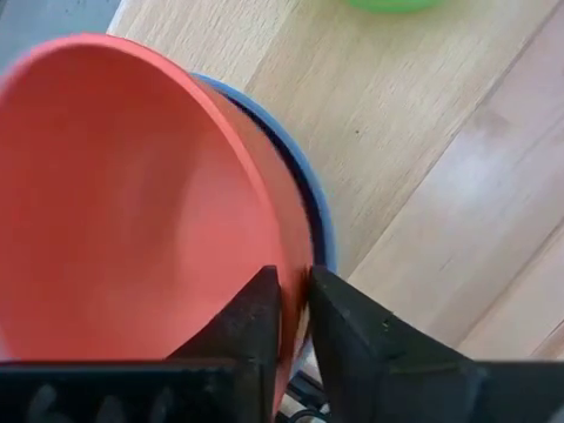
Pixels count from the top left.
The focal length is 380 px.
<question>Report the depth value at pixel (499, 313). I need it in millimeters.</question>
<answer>351 millimeters.</answer>
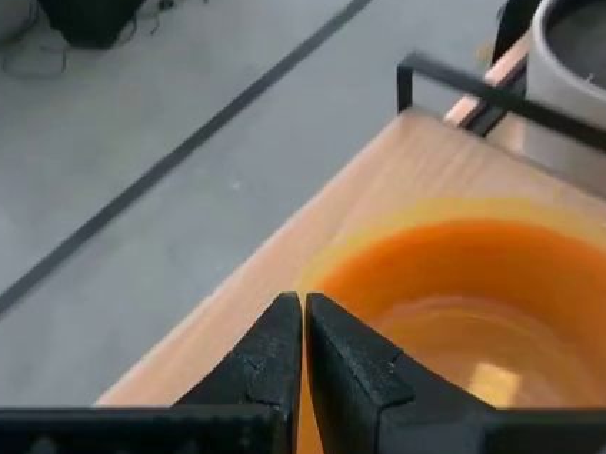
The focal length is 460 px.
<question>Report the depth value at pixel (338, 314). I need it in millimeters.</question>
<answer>92 millimeters.</answer>
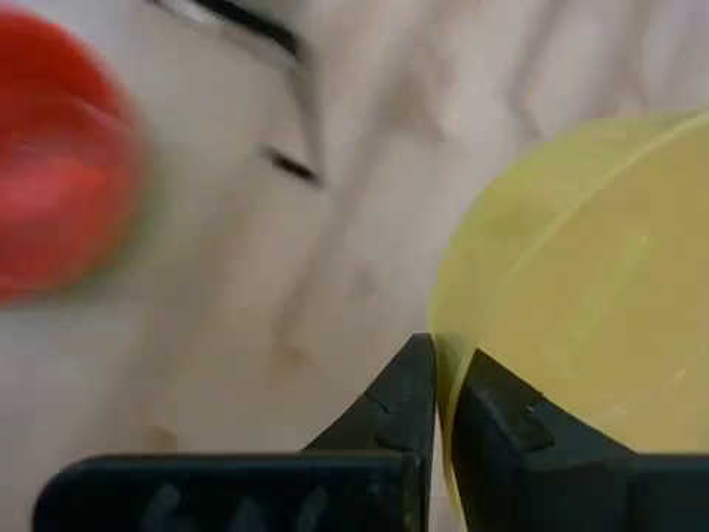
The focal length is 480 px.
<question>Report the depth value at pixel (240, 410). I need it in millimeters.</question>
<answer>363 millimeters.</answer>
